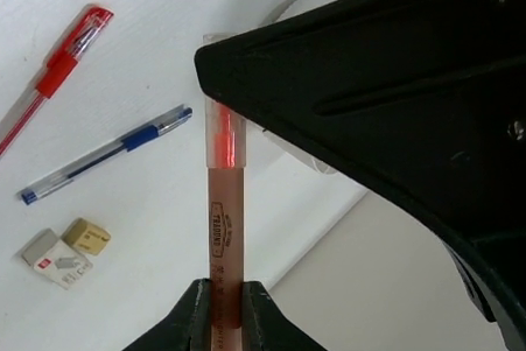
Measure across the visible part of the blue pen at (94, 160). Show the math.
Real size ~ 14.8 cm
Endpoints: (22, 199), (192, 109)
Size in the image = sqrt((192 - 22)**2 + (199 - 109)**2) = 192 px
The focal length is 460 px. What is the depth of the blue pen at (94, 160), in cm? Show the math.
Depth = focal length * real size / size in the image = 460 * 14.8 / 192 = 35.5 cm
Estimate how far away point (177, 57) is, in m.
0.340
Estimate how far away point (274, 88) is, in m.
0.119
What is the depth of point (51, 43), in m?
0.267
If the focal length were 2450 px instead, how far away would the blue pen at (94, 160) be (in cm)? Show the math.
Depth = focal length * real size / size in the image = 2450 * 14.8 / 192 = 188.9 cm
